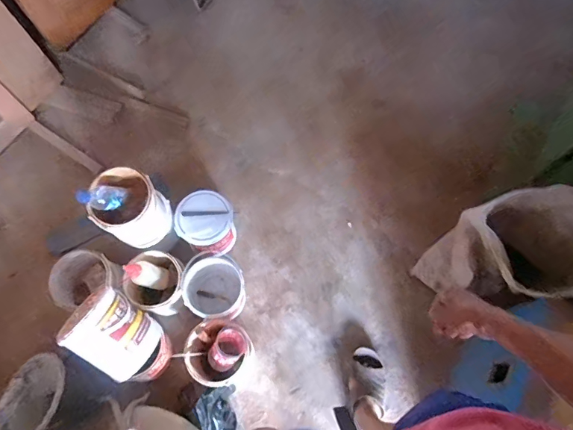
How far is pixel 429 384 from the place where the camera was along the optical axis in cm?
129.2

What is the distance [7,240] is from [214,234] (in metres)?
0.767

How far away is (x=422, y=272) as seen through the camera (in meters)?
1.403

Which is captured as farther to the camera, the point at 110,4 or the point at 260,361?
the point at 110,4

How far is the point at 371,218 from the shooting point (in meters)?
1.514

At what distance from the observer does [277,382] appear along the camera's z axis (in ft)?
4.290

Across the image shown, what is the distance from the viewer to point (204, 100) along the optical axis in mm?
1629

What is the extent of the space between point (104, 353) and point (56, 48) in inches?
49.15

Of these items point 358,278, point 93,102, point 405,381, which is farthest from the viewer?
point 93,102

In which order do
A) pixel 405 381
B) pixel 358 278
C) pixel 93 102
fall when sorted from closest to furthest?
pixel 405 381, pixel 358 278, pixel 93 102

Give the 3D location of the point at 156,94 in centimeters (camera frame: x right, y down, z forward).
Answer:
(-50.4, -46.6, 163.1)

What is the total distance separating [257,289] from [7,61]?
1.140 metres

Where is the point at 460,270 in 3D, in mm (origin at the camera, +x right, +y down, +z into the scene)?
(516, 165, 1248)

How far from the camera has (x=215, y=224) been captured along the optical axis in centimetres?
131.7

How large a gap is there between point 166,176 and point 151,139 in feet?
0.520

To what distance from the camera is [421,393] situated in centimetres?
128.3

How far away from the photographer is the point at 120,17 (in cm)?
168.3

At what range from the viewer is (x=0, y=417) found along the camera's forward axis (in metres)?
1.183

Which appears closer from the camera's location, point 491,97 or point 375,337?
point 375,337

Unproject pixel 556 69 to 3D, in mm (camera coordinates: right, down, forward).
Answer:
(869, -468, 1354)

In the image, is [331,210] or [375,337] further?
[331,210]

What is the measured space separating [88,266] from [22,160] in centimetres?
54.4

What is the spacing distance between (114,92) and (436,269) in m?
1.345
